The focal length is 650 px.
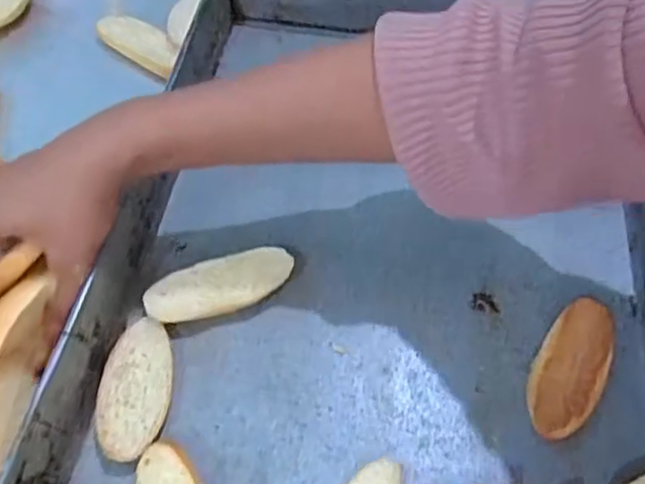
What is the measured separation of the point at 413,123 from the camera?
33.5 cm

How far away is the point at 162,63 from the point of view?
561mm

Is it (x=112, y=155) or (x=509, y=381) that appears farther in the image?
(x=509, y=381)

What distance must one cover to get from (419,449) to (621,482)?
0.395 ft

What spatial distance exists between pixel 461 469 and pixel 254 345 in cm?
15.2

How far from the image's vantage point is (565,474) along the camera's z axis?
0.408 meters

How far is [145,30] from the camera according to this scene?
58.1 cm

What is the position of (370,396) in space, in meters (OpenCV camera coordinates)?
(0.032, 0.098, 0.435)

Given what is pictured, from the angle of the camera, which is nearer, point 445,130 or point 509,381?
point 445,130

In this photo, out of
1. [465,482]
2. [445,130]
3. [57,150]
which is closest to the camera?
[445,130]

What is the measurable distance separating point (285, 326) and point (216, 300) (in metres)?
0.050

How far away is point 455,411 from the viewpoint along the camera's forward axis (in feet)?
1.403

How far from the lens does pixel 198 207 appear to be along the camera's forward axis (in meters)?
0.494

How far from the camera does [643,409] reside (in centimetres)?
41.9

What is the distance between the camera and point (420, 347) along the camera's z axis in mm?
451

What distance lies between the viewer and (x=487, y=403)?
0.429 m

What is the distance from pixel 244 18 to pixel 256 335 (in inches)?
12.27

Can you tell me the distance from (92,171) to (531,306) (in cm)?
30.1

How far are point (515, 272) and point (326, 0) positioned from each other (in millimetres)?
287

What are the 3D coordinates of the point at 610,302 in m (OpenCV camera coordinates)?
(0.202, 0.042, 0.457)

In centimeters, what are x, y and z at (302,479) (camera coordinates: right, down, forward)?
(-1.1, 14.0, 41.1)

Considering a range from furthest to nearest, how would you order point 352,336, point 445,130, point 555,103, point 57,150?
point 352,336 → point 57,150 → point 445,130 → point 555,103
